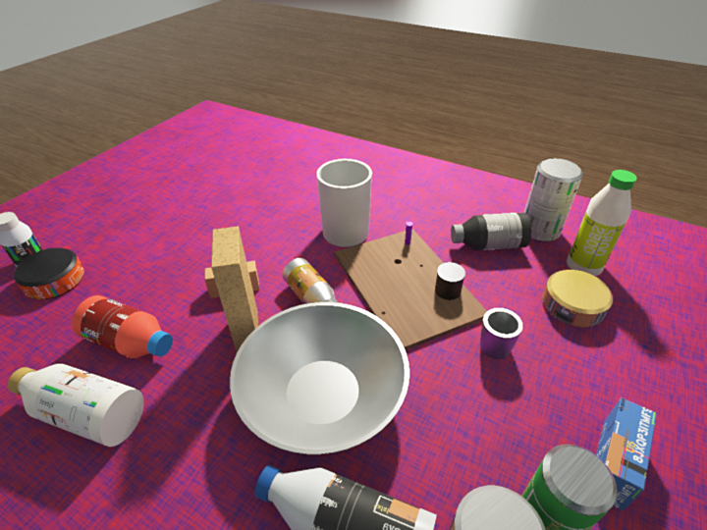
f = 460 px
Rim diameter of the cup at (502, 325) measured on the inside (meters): 0.038
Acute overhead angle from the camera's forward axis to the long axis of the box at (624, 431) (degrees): 33
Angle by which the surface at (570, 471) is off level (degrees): 0
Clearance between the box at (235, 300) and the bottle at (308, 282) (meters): 0.054
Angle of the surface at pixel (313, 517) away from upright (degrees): 52
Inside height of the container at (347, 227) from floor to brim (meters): 0.112
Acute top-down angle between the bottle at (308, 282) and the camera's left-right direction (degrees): 55
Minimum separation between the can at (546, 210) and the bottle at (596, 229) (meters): 0.037
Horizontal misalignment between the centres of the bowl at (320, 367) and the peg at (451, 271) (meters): 0.240
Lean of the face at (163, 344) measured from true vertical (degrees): 1
